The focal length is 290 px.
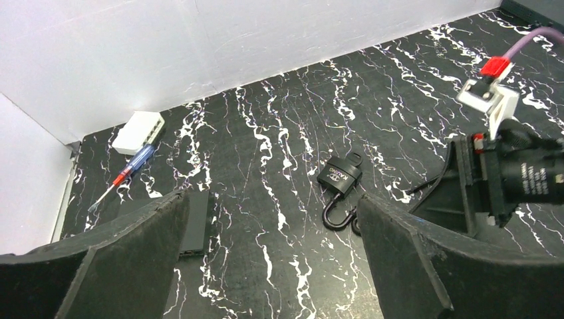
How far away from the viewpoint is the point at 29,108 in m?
0.583

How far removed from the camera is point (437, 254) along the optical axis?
76mm

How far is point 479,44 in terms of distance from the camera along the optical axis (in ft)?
1.997

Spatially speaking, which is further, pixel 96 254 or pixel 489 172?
pixel 489 172

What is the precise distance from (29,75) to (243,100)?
16.06 inches

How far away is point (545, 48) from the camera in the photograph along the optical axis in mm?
568

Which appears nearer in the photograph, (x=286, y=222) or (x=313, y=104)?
(x=286, y=222)

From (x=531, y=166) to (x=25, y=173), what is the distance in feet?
2.512

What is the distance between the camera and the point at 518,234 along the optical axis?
14.70 inches

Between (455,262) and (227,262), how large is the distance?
39.1 cm

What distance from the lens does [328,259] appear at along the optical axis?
398mm

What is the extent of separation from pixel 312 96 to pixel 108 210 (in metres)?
0.450

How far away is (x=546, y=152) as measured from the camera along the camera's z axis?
25.8 centimetres

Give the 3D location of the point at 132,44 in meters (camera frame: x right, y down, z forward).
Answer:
(-0.276, -0.224, 0.543)

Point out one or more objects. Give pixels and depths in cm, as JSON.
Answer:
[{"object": "desk", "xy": [279, 133], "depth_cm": 55.6}, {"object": "screwdriver", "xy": [127, 175], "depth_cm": 55.2}]

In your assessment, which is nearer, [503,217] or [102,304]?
[102,304]

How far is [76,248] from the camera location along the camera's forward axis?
7.3cm

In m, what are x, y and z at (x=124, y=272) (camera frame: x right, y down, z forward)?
(-0.046, 0.033, 0.086)
